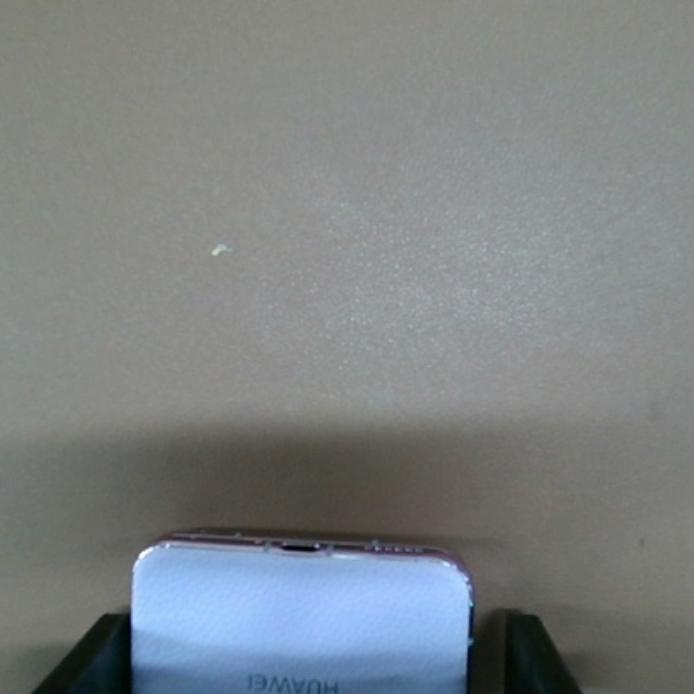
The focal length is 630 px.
Q1. Is the fingertip distance to the pale lilac-white phone @ <293, 655> shorter than 62 millimeters?
A1. yep

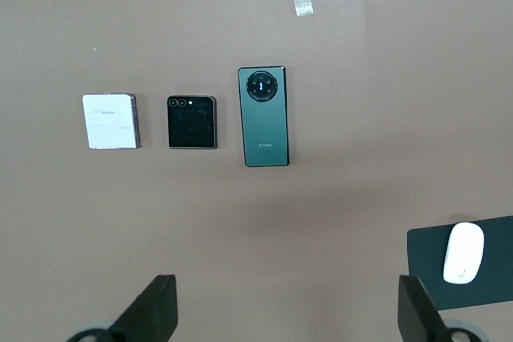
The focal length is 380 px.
Q2. Is the fingertip distance to the phone @ <260, 84> shorter than 1000 millimeters?
A2. yep

